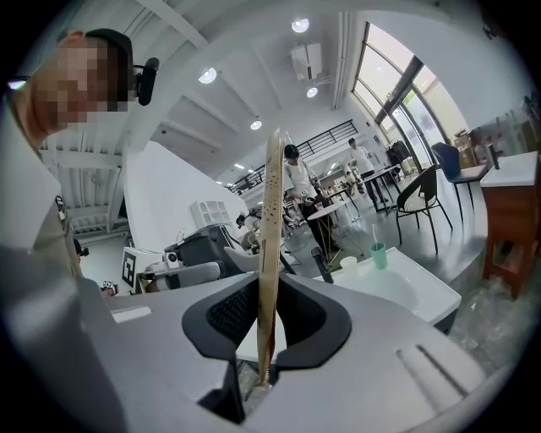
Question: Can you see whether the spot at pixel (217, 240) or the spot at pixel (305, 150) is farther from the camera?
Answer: It's the spot at pixel (305, 150).

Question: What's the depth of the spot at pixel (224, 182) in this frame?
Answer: Roughly 23.9 feet from the viewpoint.

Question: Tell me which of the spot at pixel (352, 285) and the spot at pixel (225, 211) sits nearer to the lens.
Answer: The spot at pixel (352, 285).

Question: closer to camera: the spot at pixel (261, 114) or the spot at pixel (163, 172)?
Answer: The spot at pixel (163, 172) is closer.

